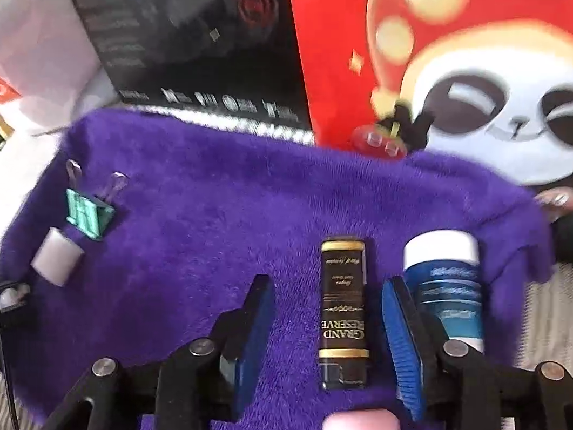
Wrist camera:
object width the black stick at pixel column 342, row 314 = 22 millimeters
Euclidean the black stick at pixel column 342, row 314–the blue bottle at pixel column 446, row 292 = 50 millimeters
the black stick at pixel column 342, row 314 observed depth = 150 millimeters
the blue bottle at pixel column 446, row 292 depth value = 129 millimeters
